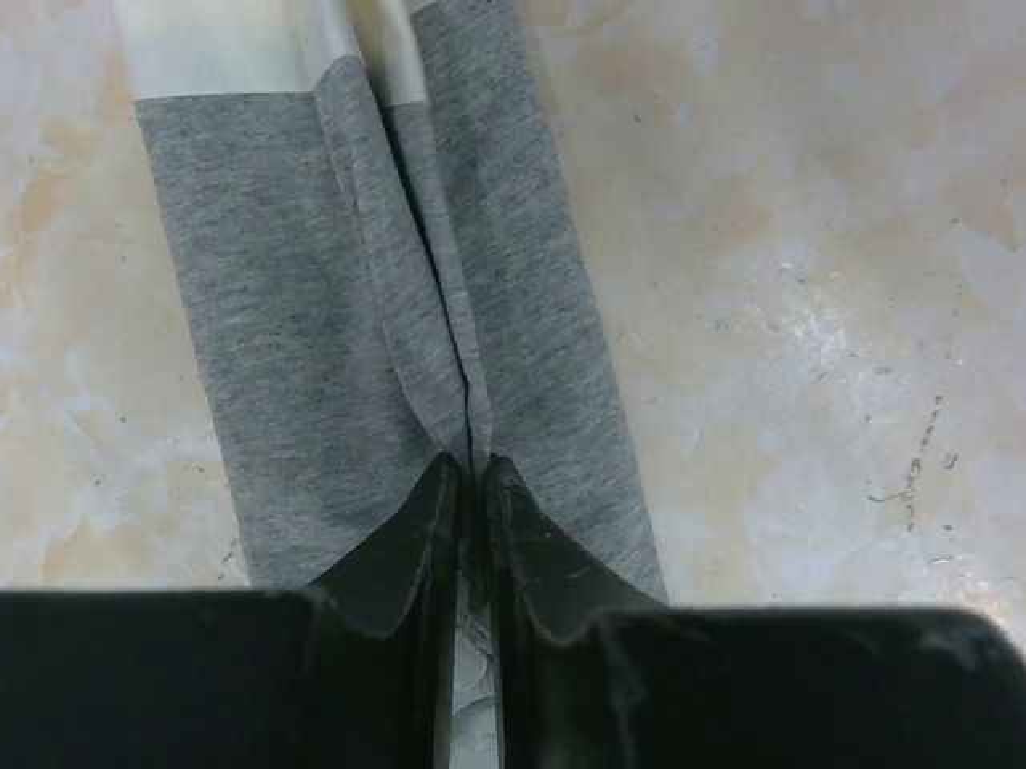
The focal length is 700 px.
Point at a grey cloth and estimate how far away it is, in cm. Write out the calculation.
Location: (383, 284)
Opposite edges: (204, 382), (589, 289)
Span in pixels = √((589 - 204)² + (382 - 289)²) = 396 px
True span ≈ 8.6 cm
Distance from the camera = focal length · true span / span in pixels = 700 · 8.6 / 396 = 15.2 cm
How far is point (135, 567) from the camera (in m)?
0.175
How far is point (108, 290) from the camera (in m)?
0.161
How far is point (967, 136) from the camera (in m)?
0.143
